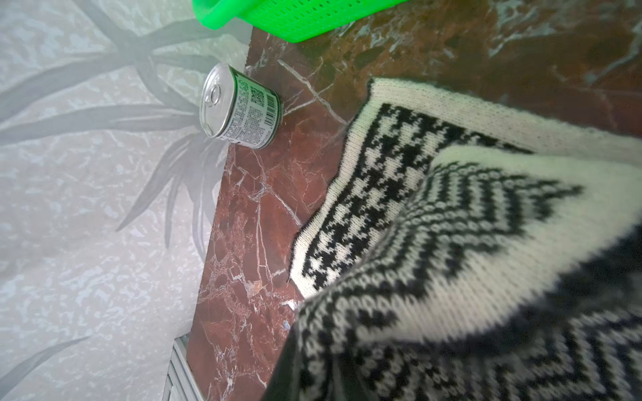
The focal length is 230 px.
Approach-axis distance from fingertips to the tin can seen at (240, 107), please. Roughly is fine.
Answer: 0.18 meters
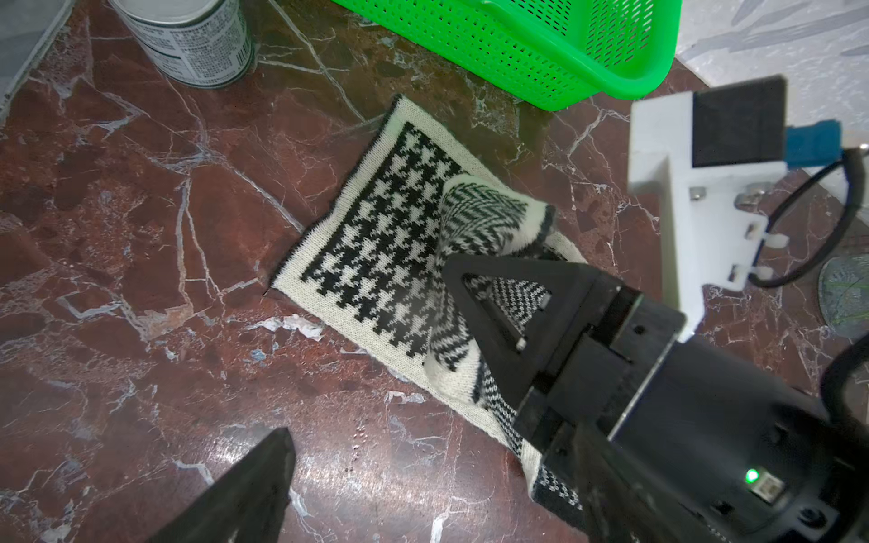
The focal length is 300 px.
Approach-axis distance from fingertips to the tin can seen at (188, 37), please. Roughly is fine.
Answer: 0.17 meters
